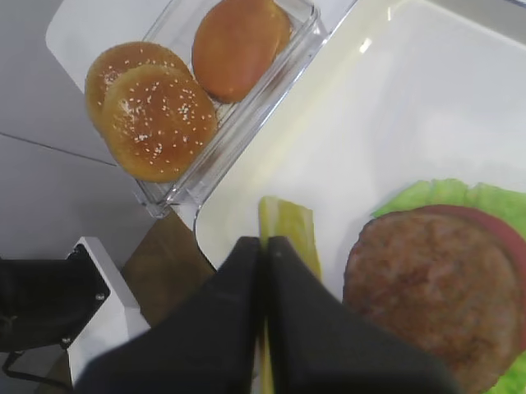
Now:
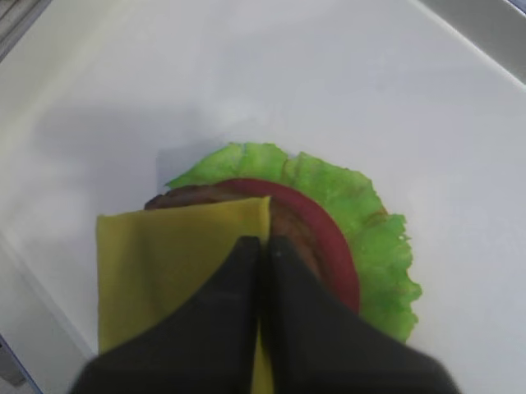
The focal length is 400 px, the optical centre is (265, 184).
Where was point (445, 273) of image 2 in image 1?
out of view
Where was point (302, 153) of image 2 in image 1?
[480, 184]
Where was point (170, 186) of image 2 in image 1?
[374, 215]
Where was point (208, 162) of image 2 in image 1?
[403, 196]
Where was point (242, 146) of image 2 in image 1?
[429, 182]
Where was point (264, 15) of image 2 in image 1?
[432, 87]
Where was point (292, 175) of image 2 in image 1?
[474, 200]
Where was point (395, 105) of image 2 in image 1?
out of view
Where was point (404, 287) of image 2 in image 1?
out of view
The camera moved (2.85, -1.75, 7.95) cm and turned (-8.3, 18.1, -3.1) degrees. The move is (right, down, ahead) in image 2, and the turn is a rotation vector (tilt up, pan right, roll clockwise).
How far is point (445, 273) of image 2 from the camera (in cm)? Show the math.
Match in image 1: out of view, so can't triangulate
Estimated depth ≈ 16.9 cm
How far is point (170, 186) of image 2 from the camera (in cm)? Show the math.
Match in image 1: (374, 215)
Lens distortion: small
Corrected for the turn = (374, 215) rotated by (8.3, -18.1, 3.1) degrees = (245, 159)
Disparity in x = 245 - 170 = 75 px
Pixels from centre = 245 - 265 = -20 px
Depth = (focal length * move right - pixels from centre * move ahead) / disparity = (400 * 2.85 - (-20) * 7.95) / 75 = (1140 - (-159)) / 75 = 1299 / 75 = 17.3 cm
